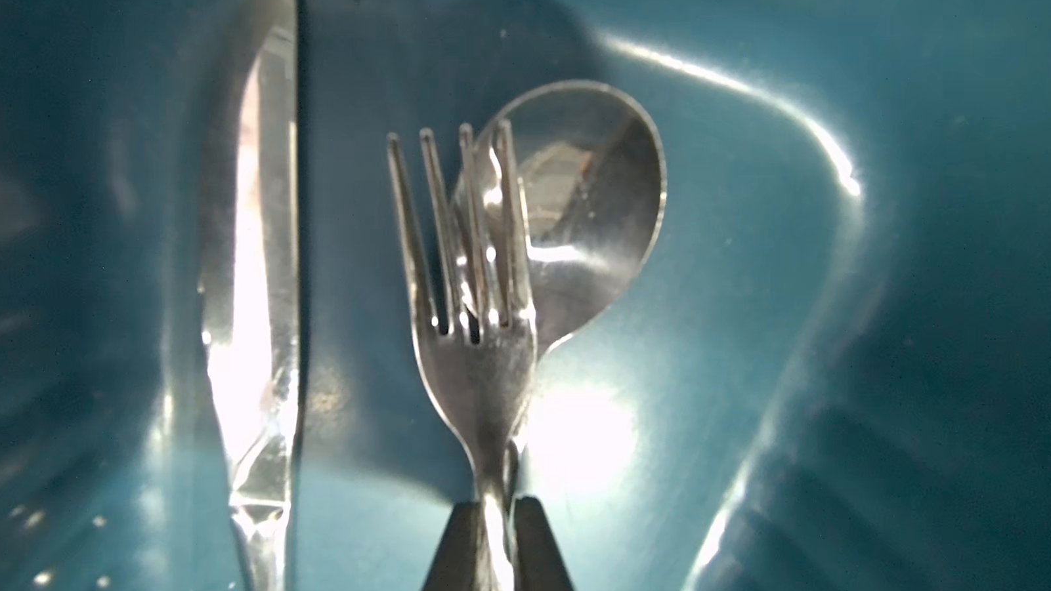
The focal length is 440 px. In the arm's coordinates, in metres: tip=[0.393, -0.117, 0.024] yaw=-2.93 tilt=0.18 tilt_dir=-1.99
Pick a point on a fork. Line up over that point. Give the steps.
Fork: at (474, 352)
Spot straight below the gripper: (478, 495)
Error right in the image ~ -0.002 m
Error up in the image ~ 0.040 m
Image right, in the arm's axes = (cos(yaw), sin(yaw)) = (cos(-2.93), sin(-2.93)) = (-0.978, -0.210)
Image up, in the arm's axes = (-sin(yaw), cos(yaw)) = (0.210, -0.978)
Move = error right * image right + error up * image up = -0.002 * (-0.978, -0.210) + 0.040 * (0.210, -0.978) = (0.010, -0.039) m
Goal = tip + move = (0.393, -0.117) + (0.010, -0.039) = (0.403, -0.156) m
Distance to move = sqrt(0.010**2 + (-0.039)**2) = 0.040 m
Lined up before moving (within 0.02 m)? 0.040 >= 0.02, so no
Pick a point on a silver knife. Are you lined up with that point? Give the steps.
Silver knife: at (251, 248)
Spot straight below the gripper: (478, 495)
Error right in the image ~ -0.040 m
Error up in the image ~ 0.058 m
Image right, in the arm's axes = (cos(yaw), sin(yaw)) = (cos(-2.93), sin(-2.93)) = (-0.978, -0.210)
Image up, in the arm's axes = (-sin(yaw), cos(yaw)) = (0.210, -0.978)
Move = error right * image right + error up * image up = -0.040 * (-0.978, -0.210) + 0.058 * (0.210, -0.978) = (0.051, -0.048) m
Goal = tip + move = (0.393, -0.117) + (0.051, -0.048) = (0.444, -0.165) m
Distance to move = sqrt(0.051**2 + (-0.048)**2) = 0.070 m
Lined up (within 0.02 m)? 0.070 >= 0.02, so no
